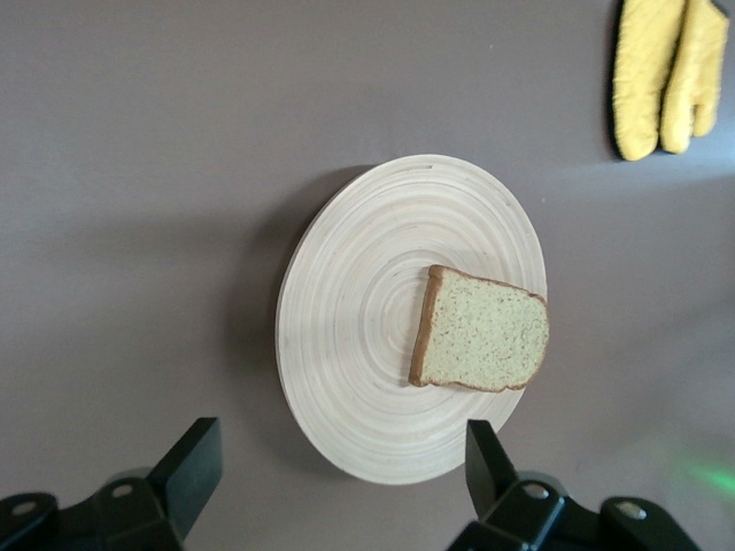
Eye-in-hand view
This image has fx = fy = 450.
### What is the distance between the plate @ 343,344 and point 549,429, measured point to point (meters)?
0.347 meters

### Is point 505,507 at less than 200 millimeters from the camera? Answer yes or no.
yes

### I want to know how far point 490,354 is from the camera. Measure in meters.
0.451 meters

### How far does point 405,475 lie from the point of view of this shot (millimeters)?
426 millimeters

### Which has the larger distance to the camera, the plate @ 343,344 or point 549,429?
point 549,429

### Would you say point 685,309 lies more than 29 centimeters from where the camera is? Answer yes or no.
yes

